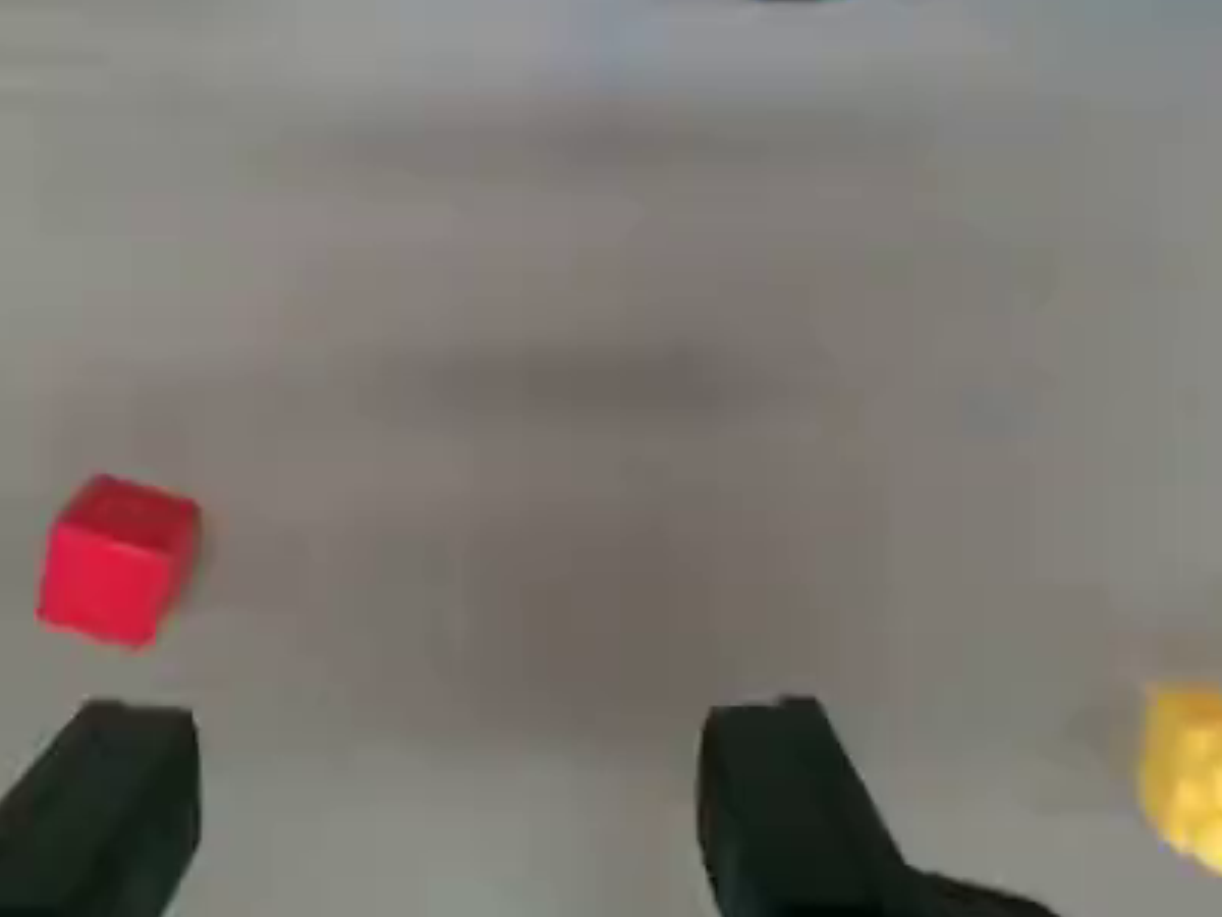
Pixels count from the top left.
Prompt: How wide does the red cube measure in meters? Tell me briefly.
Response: Probably around 0.057 m.

